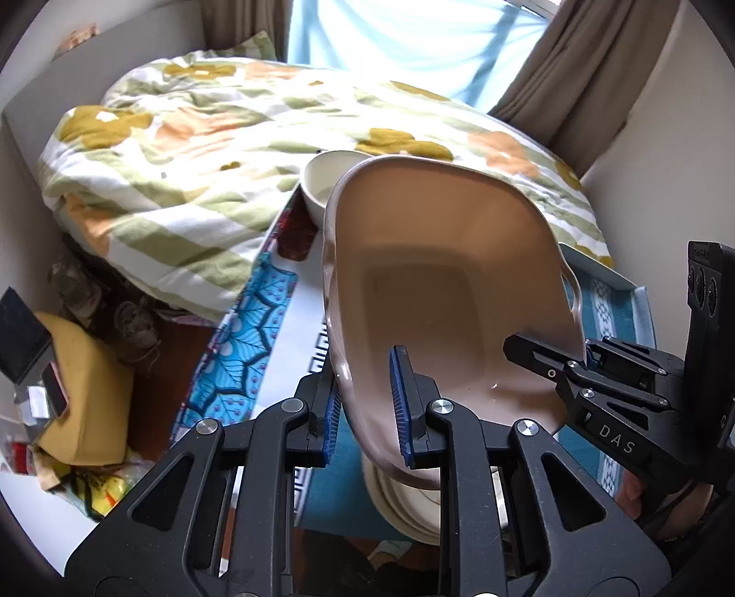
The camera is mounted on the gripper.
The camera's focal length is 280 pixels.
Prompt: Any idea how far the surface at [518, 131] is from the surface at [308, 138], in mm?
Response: 1000 mm.

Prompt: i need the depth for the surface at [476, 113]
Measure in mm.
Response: 1051 mm.

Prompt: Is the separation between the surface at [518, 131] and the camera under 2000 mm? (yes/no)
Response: Yes.

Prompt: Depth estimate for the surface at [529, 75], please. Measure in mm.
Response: 848 mm.

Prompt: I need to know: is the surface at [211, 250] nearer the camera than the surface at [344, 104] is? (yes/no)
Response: Yes.

